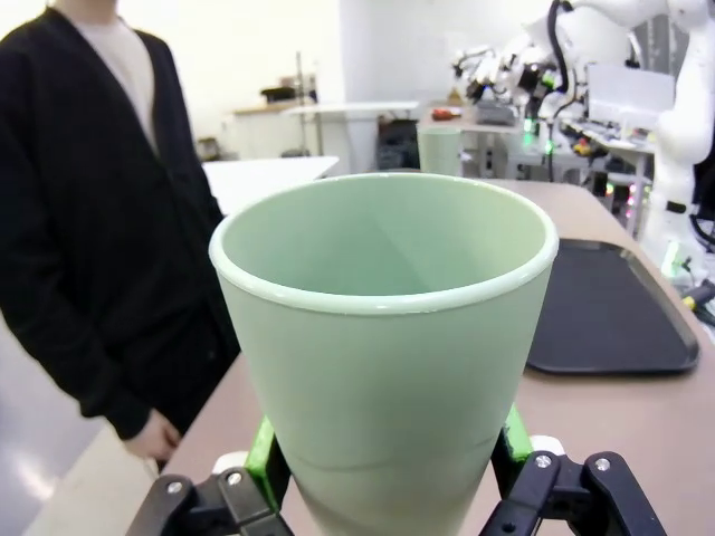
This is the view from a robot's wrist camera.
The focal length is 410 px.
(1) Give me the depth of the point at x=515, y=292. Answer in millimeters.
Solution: 66
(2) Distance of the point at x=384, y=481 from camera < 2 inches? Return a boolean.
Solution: false
